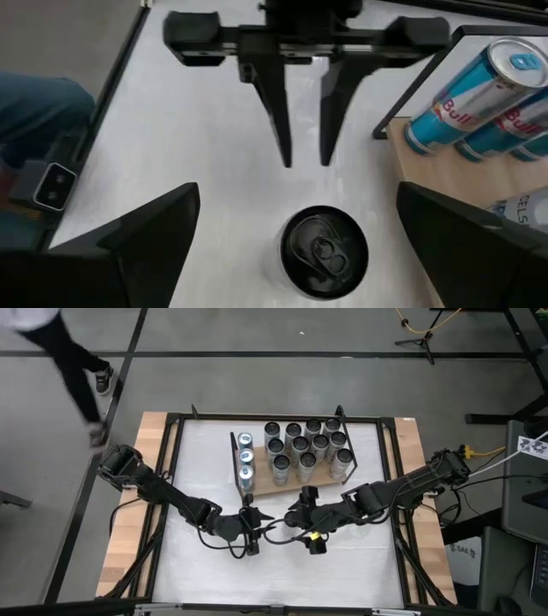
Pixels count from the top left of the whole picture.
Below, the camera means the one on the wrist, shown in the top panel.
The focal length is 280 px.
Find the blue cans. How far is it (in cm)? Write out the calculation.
Position in the image: (479, 102)
Edge pixels: (460, 72), (489, 119)
Span in the image = √((489 − 460)² + (119 − 72)²) = 55 px
Real span ≈ 5.1 cm
Distance from the camera = focal length × real span / span in the image = 280 × 5.1 / 55 = 26.0 cm
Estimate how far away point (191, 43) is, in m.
0.16
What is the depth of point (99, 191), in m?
0.32
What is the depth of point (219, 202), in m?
0.33
